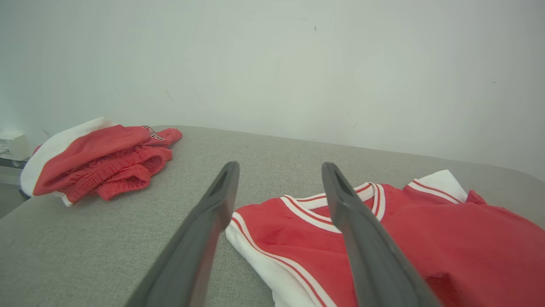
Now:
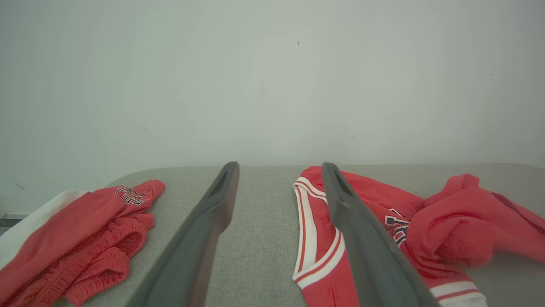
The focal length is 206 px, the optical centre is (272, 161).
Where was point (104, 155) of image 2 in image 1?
[126, 111]
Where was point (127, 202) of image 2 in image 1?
[152, 136]
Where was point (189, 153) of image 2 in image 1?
[203, 120]
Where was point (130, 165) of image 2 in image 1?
[148, 124]
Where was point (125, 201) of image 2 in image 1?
[150, 135]
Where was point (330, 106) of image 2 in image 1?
[338, 91]
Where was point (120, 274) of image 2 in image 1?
[142, 182]
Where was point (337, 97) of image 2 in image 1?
[346, 83]
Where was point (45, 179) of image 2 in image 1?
[70, 128]
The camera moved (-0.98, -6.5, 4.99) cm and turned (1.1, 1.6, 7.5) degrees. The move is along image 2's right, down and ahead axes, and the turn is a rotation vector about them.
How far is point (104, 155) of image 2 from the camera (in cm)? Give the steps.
Match in image 1: (126, 111)
Lens distortion: too large to triangulate
Depth by eye ~ 58.1 cm
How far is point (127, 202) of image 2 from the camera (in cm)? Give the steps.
Match in image 1: (152, 136)
Lens distortion: small
Corrected for the turn = (152, 136) rotated by (-1.1, -1.6, -7.5) degrees = (142, 156)
Parallax in y = 156 - 202 = -46 px
Pixels from centre = 156 - 161 = -5 px
Depth = (focal length * move down - pixels from centre * move ahead) / parallax = (206 * (-6.5) - (-5) * 4.99) / (-46) = (-1339 - (-24.95)) / (-46) = -1314.05 / (-46) = 28.6 cm
